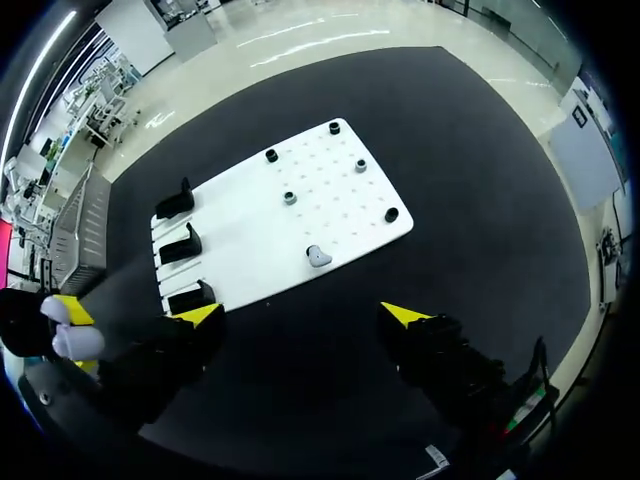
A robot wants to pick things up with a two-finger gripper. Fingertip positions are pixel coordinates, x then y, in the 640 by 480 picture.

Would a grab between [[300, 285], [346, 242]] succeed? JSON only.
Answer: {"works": true}

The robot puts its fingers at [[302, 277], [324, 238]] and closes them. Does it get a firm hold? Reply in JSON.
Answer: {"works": true}

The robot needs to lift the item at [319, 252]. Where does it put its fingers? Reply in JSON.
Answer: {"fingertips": [[307, 277], [333, 246]]}

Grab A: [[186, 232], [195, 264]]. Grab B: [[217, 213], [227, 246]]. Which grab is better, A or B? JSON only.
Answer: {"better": "A", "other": "misses"}

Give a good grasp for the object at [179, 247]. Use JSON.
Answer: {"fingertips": [[183, 235], [190, 267]]}

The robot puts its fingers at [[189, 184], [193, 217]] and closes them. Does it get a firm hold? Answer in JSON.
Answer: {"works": true}

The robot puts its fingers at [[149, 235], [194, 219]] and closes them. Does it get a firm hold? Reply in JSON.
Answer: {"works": false, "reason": "slips"}

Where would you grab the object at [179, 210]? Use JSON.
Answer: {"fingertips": [[159, 227], [205, 181]]}

